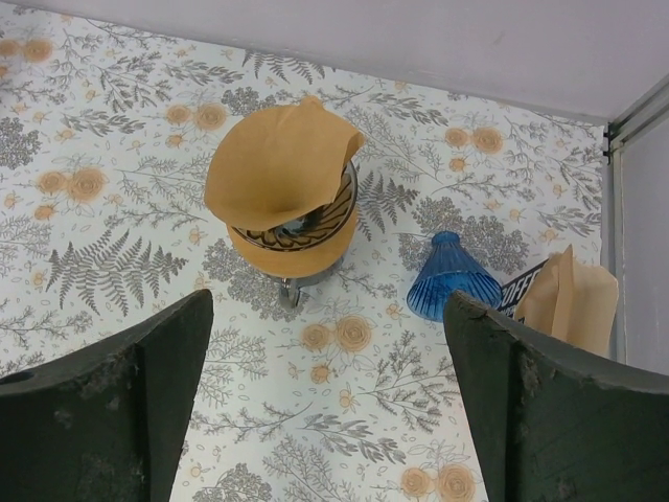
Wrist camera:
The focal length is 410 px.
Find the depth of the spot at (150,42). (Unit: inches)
Estimated at 21.9 inches.
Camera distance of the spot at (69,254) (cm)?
I'd say 46.7 centimeters.
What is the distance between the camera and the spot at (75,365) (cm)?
About 8.3 centimeters from the camera.
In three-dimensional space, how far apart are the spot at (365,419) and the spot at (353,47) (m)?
They're about 0.453 meters apart.
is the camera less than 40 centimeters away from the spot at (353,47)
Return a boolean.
false
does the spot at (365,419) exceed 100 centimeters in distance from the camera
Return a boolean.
false
